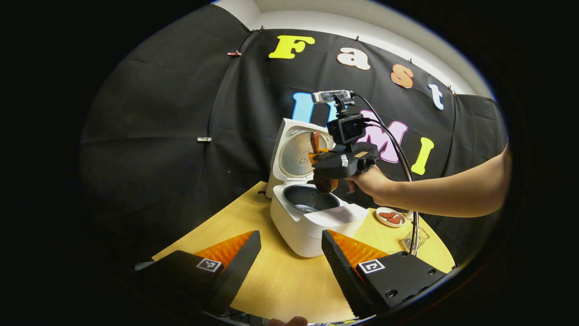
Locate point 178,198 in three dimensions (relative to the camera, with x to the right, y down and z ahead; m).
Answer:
(-0.686, 0.228, 0.675)

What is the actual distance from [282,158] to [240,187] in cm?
59.1

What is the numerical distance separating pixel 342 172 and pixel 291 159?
0.286m

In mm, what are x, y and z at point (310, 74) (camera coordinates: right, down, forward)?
(125, -659, 736)

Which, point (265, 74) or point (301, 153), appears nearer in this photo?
point (301, 153)

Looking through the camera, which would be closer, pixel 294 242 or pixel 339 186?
pixel 294 242

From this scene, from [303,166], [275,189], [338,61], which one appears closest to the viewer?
[275,189]

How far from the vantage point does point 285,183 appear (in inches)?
21.83

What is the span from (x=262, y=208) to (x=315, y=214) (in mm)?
328

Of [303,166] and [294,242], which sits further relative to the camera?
[303,166]

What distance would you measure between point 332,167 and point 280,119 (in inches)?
26.10

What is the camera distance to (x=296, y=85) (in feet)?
2.517

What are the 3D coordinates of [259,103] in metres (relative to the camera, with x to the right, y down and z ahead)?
(-0.188, -0.435, 0.807)

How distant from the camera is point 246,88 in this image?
30.72 inches

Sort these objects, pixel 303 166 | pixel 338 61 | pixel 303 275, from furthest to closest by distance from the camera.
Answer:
pixel 338 61, pixel 303 166, pixel 303 275

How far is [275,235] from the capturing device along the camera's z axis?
0.433m

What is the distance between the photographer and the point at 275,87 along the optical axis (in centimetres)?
77.9

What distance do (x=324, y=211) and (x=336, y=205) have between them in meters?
0.143

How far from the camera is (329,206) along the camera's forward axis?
516 millimetres

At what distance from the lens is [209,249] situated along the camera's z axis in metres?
0.091

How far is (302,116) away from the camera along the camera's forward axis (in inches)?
31.97

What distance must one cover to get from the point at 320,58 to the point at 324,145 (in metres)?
0.745

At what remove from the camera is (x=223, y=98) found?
77.3 centimetres
